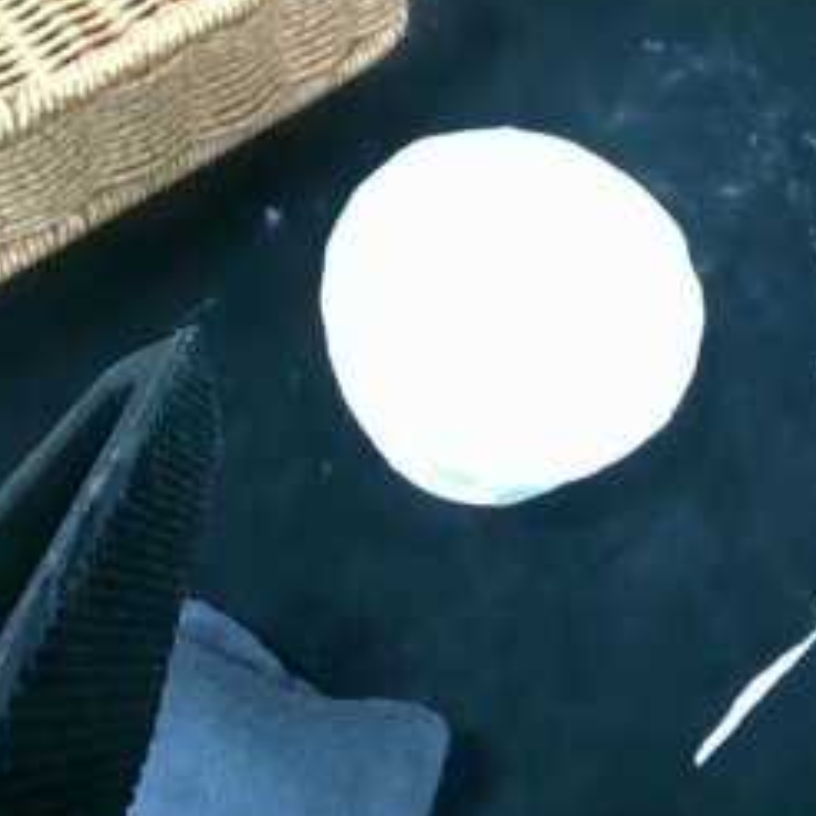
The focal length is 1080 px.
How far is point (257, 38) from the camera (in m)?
0.289
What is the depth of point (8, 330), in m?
0.297
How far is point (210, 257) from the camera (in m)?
0.316
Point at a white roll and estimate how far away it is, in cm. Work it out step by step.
Position in the image: (512, 280)
Edge pixels: (333, 367), (685, 249)
Span in the image = sqrt((685 - 333)^2 + (367 - 249)^2) = 371 px
Real span ≈ 10.4 cm
Distance from the camera = focal length * real span / span in the image = 1080 * 10.4 / 371 = 30.3 cm
